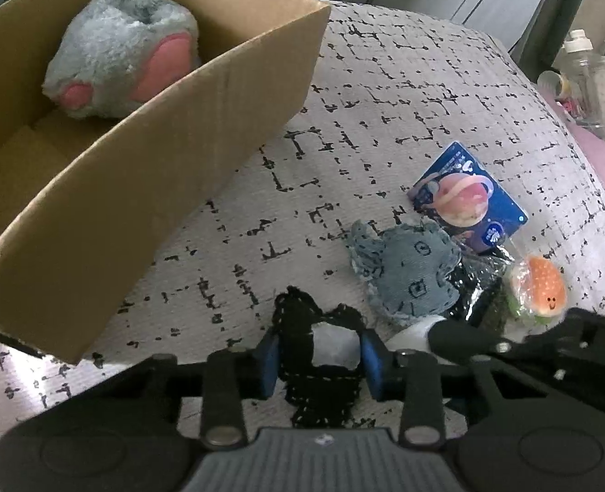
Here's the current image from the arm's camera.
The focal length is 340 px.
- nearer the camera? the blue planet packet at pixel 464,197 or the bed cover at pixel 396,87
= blue planet packet
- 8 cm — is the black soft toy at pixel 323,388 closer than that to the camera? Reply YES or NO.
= NO
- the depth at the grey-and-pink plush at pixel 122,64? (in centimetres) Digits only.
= 13.7
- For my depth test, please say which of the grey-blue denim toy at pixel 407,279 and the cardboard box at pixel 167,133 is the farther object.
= grey-blue denim toy
